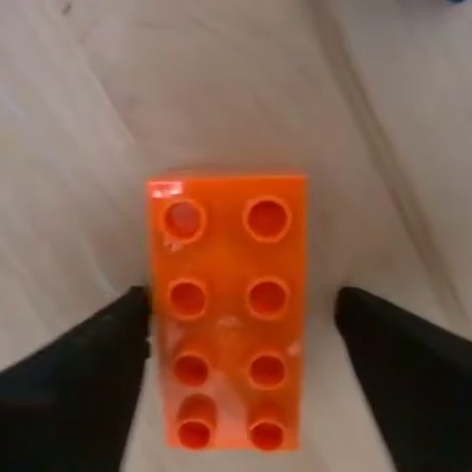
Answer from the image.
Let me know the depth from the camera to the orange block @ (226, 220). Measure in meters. The orange block @ (226, 220) sits about 0.076 meters away.
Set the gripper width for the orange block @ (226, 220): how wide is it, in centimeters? roughly 2.8 centimeters
